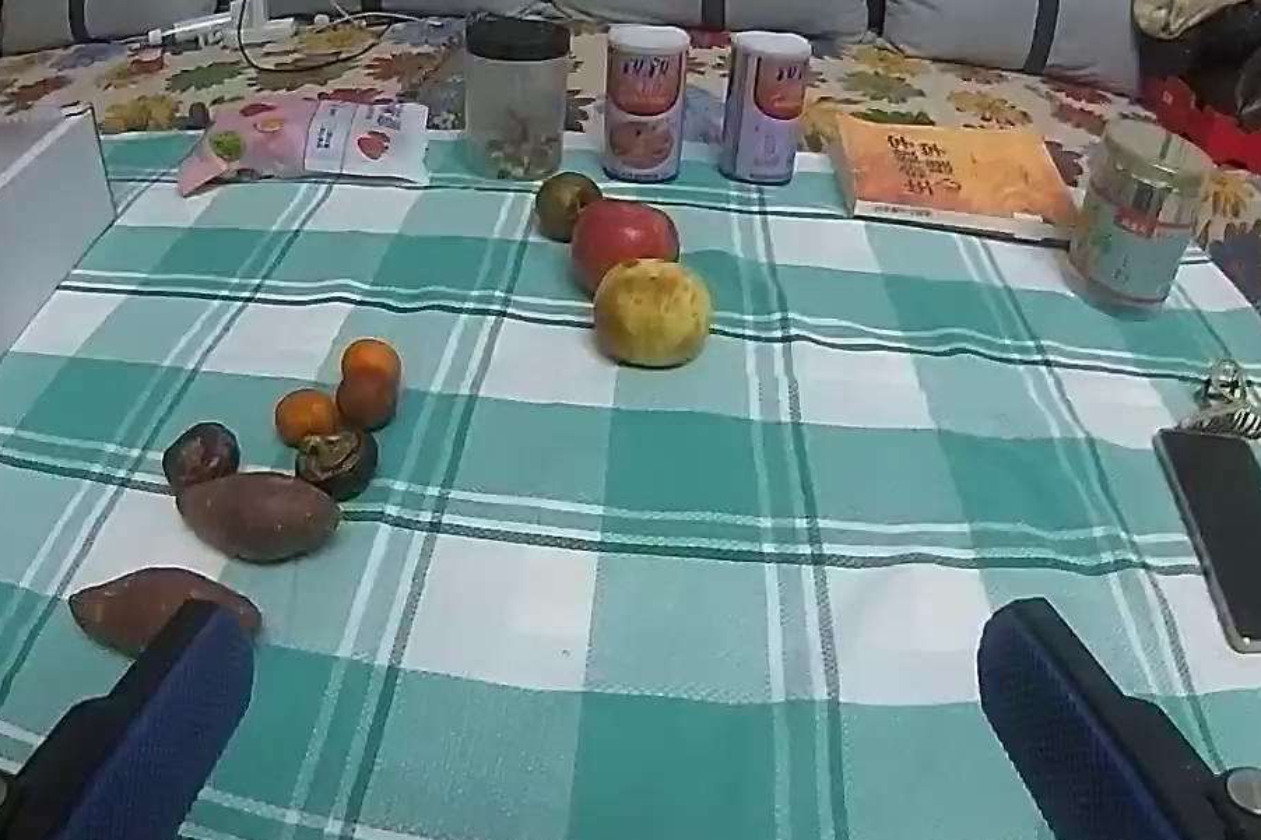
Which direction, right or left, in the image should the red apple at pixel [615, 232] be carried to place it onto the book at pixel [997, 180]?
Right.
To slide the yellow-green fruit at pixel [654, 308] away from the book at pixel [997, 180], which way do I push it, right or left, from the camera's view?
Left.
